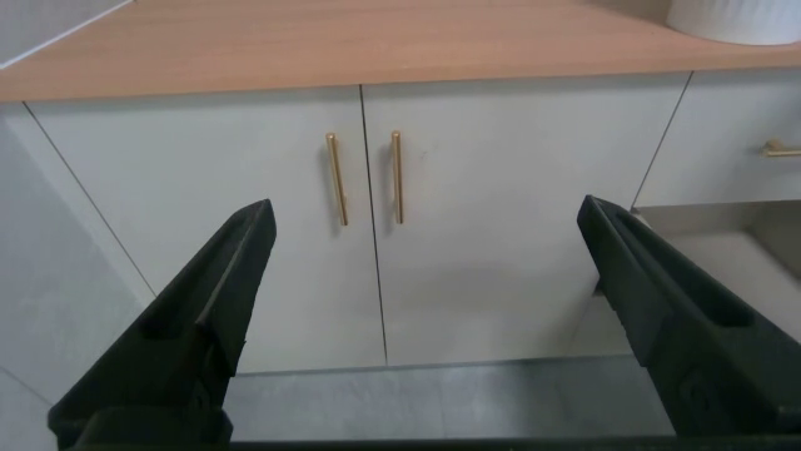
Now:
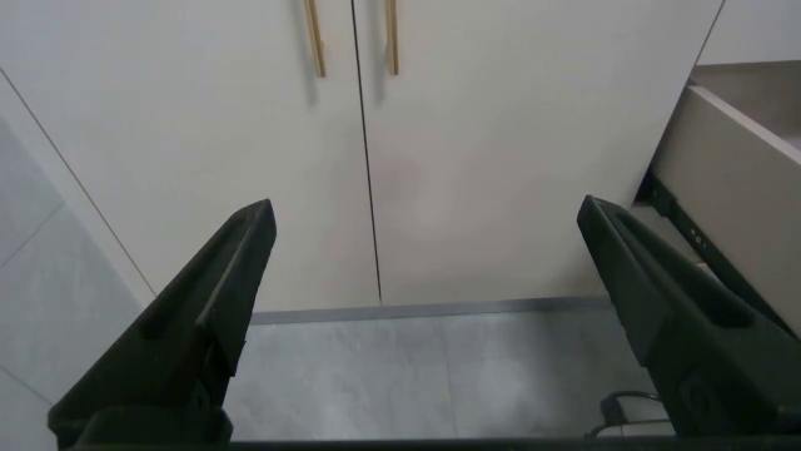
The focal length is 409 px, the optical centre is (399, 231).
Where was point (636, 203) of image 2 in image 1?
[597, 293]
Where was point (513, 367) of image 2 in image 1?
[498, 416]
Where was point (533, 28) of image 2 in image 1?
[507, 188]
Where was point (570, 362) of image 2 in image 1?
[546, 411]
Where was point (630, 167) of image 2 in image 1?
[589, 270]
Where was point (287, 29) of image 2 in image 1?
[318, 192]
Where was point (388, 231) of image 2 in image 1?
[393, 314]
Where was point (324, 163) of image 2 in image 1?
[343, 272]
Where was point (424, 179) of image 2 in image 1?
[423, 281]
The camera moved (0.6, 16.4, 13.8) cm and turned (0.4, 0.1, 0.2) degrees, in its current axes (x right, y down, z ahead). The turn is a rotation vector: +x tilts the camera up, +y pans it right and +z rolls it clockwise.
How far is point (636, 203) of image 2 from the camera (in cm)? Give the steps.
Same point in image 1: (597, 293)
Lens distortion: small
Without the rotation = (597, 293) rotated by (-0.4, -0.1, -0.2) degrees = (597, 295)
Shift in y = 295 − 203 = 92 px
Pixels from centre = 295 − 231 = 64 px
Depth = (focal length × move down − pixels from centre × move ahead) / shift = (409 × 16.4 − 64 × 13.8) / 92 = (6707.6 − 883.2) / 92 = 5824.4 / 92 = 63.3 cm
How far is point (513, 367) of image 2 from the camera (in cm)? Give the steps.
Same point in image 1: (498, 416)
Lens distortion: small
Without the rotation = (498, 416) rotated by (-0.4, -0.1, -0.2) degrees = (498, 419)
Shift in y = 419 − 367 = 52 px
Pixels from centre = 419 − 231 = 188 px
Depth = (focal length × move down − pixels from centre × move ahead) / shift = (409 × 16.4 − 188 × 13.8) / 52 = (6707.6 − 2594.4) / 52 = 4113.2 / 52 = 79.1 cm
